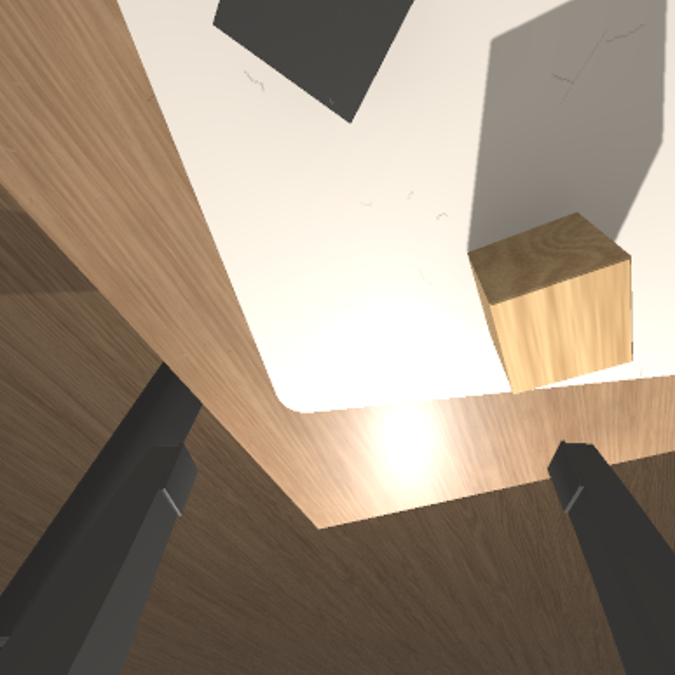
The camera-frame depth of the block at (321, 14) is 3.1 in.
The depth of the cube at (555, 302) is 4.8 in.
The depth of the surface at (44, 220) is 5.8 in.
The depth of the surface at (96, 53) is 4.6 in.
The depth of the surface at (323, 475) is 9.5 in.
